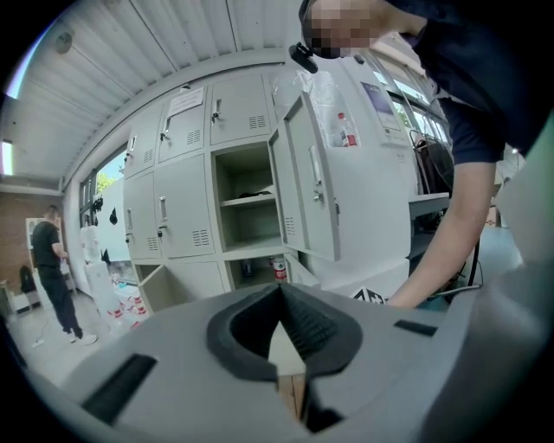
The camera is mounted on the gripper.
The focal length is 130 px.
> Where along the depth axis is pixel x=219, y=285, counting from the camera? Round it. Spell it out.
forty-eight centimetres
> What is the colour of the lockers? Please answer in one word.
Grey
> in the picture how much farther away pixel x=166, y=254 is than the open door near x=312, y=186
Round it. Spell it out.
seventeen centimetres
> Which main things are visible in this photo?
The photo shows a bank of lockers, people, windows, a gripper and a pointed object held between its jaws.
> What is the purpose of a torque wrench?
A torque wrench is used to tighten a fastener to a specified torque.
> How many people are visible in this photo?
Two people are visible in the photo.
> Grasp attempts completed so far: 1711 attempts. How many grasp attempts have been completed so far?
A total of 1711 grasp attempts have been completed so far.
